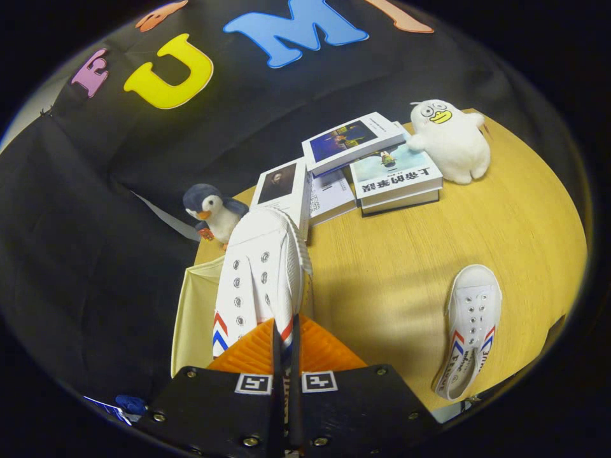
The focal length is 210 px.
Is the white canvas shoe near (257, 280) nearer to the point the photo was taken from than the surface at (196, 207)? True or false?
True

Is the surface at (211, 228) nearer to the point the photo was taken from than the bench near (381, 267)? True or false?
False

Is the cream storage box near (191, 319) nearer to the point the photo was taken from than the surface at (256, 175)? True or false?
True

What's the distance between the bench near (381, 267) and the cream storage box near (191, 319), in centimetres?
Best guess: 37.3 centimetres.

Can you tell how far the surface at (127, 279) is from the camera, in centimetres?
69.9 centimetres.

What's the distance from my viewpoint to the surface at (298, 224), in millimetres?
424 millimetres from the camera.

